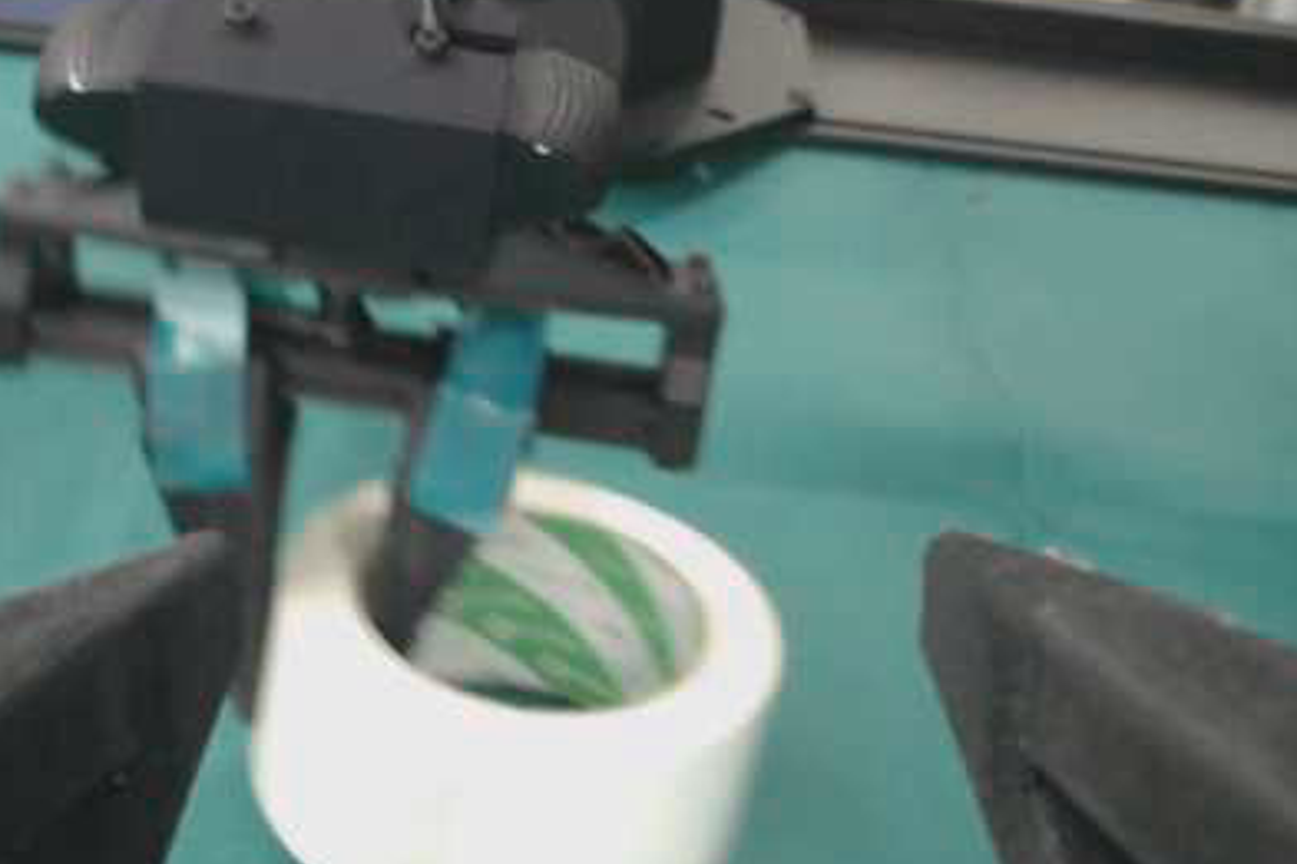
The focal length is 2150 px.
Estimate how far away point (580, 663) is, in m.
0.482
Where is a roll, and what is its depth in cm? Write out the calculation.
Pixel: (550, 819)
Opposite edges: (257, 731), (775, 697)
Size in the image = √((775 - 257)² + (731 - 697)²) = 519 px
Physical size ≈ 10.3 cm
Depth = focal length · physical size / size in the image = 2150 · 10.3 / 519 = 42.7 cm
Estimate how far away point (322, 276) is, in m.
0.372
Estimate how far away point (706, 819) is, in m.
0.414
